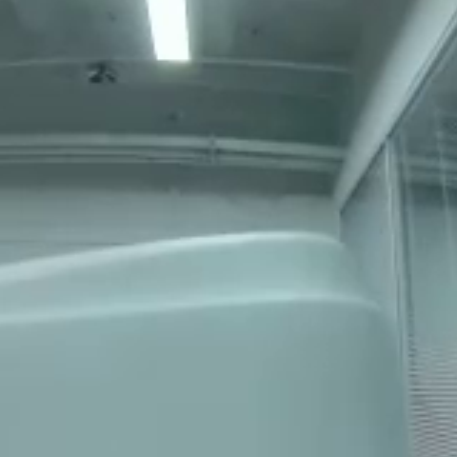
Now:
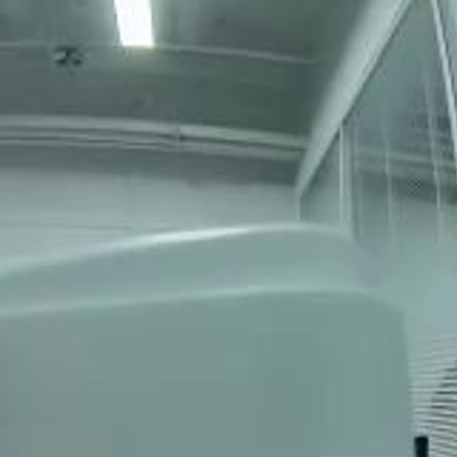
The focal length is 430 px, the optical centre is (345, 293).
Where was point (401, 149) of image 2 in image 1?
out of view
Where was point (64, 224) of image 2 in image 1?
[101, 241]
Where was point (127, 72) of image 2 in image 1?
[161, 87]
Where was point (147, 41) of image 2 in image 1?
[182, 54]
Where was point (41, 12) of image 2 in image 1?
[70, 28]
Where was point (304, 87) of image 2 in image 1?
[343, 96]
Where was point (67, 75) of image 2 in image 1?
[100, 91]
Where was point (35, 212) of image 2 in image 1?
[72, 231]
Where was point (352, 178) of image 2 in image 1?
[400, 189]
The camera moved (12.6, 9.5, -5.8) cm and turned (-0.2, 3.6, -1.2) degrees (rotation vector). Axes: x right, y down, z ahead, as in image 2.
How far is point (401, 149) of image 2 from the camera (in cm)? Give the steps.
Same point in image 1: out of view, so can't triangulate
Estimated depth ~ 162.2 cm
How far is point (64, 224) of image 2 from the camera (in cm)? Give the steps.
Same point in image 1: (101, 241)
Lens distortion: too large to triangulate
Estimated depth ~ 302.3 cm
